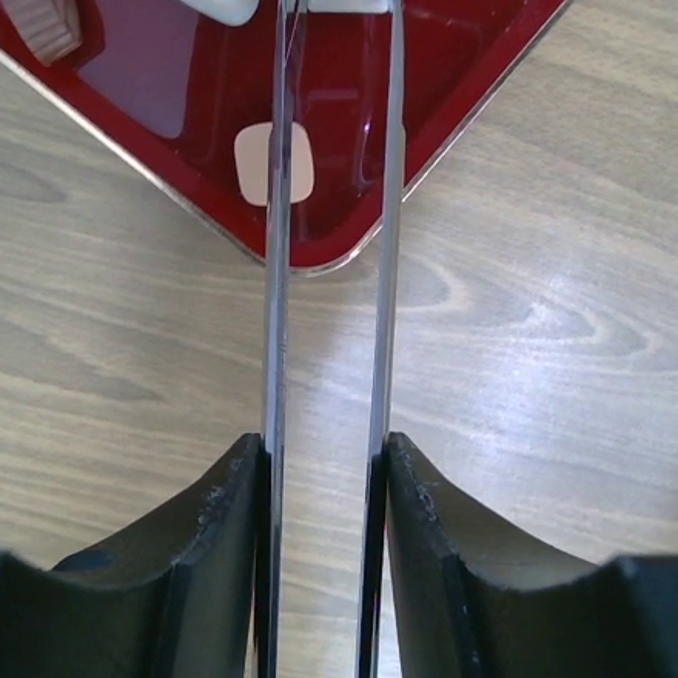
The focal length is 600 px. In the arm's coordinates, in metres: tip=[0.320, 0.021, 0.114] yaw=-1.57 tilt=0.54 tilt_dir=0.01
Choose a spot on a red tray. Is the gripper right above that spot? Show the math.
Red tray: pixel (162, 80)
Going straight down, the gripper lands at: (326, 330)
Gap right in the image ≈ -0.058 m
Gap up in the image ≈ 0.095 m
Image right, in the arm's axes = (cos(yaw), sin(yaw)) = (cos(-1.57), sin(-1.57)) = (0.001, -1.000)
Image up, in the arm's axes = (-sin(yaw), cos(yaw)) = (1.000, 0.001)
Move = gap right · image right + gap up · image up = -0.058 · (0.001, -1.000) + 0.095 · (1.000, 0.001) = (0.095, 0.058) m
Goal = tip + move = (0.320, 0.021) + (0.095, 0.058) = (0.415, 0.079) m
Length of the move = √(0.095² + 0.058²) = 0.111 m
Lined up (within 0.02 m)? 0.111 ≥ 0.02, so no
